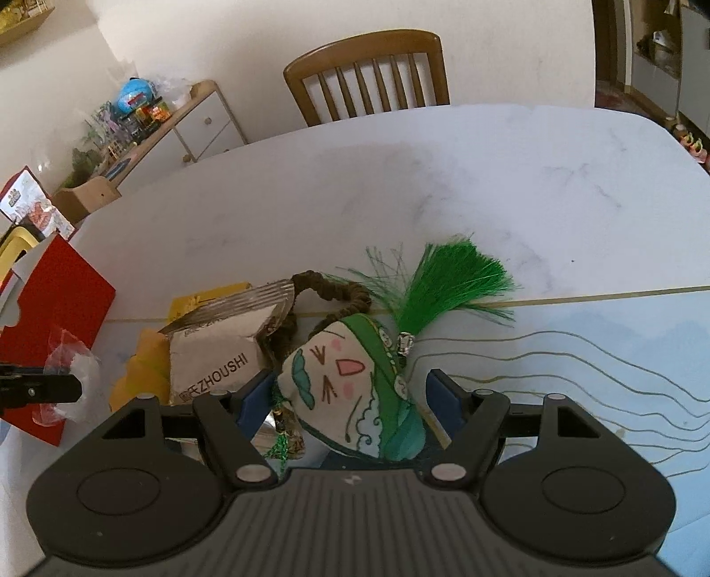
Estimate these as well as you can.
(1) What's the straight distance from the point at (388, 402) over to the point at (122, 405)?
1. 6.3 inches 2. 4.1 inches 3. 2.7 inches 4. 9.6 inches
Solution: 1. 6.3 inches
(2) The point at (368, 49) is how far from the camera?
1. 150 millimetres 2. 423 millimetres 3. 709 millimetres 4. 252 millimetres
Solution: 3. 709 millimetres
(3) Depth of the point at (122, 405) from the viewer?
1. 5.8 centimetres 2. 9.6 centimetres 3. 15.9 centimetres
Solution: 3. 15.9 centimetres
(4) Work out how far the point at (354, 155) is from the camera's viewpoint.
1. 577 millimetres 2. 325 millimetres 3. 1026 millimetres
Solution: 2. 325 millimetres
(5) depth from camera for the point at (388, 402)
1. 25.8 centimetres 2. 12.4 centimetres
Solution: 2. 12.4 centimetres
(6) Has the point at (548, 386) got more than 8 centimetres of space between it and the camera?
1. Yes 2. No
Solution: 1. Yes
